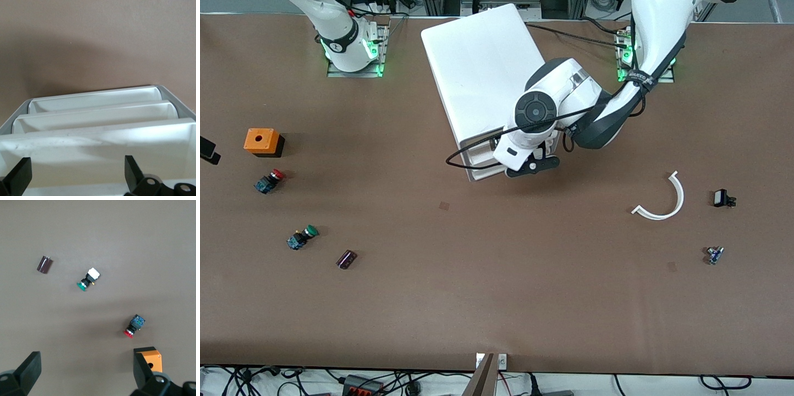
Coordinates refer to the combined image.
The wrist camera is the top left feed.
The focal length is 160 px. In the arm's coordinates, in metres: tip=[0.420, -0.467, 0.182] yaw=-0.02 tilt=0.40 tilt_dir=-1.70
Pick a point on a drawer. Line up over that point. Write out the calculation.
Drawer: at (96, 141)
Going straight down, the gripper lands at: (81, 139)
Offset right in the image ≈ 0.018 m
Offset up in the image ≈ -0.002 m
Image right, in the arm's axes = (cos(yaw), sin(yaw)) = (cos(-0.02), sin(-0.02)) = (1.000, -0.020)
Image up, in the arm's axes = (-sin(yaw), cos(yaw)) = (0.020, 1.000)
Move = offset right · image right + offset up · image up = 0.018 · (1.000, -0.020) + (-0.002) · (0.020, 1.000) = (0.018, -0.002) m
Goal = tip + move = (0.420, -0.467) + (0.018, -0.002) = (0.438, -0.469) m
Length of the move = √(0.018² + (-0.002)²) = 0.018 m
Lined up to begin with (within 0.02 m)? 0.018 < 0.02, so yes
